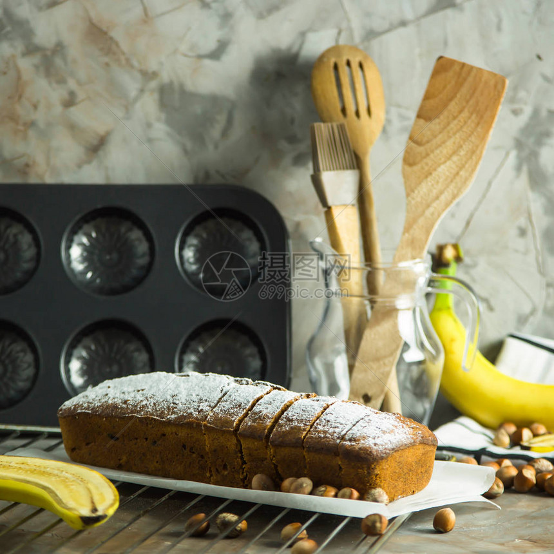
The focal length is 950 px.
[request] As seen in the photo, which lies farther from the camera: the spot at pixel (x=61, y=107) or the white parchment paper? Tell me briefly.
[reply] The spot at pixel (x=61, y=107), by depth.
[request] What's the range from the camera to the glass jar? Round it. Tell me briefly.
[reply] Its depth is about 77 cm.
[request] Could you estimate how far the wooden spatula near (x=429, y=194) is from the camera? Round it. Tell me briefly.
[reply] About 77 cm from the camera.
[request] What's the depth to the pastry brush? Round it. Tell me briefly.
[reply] Around 78 cm.
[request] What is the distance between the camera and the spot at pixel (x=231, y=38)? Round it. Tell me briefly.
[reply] Roughly 86 cm from the viewpoint.
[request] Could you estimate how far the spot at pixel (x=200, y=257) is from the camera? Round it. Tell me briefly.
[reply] That's 86 cm.
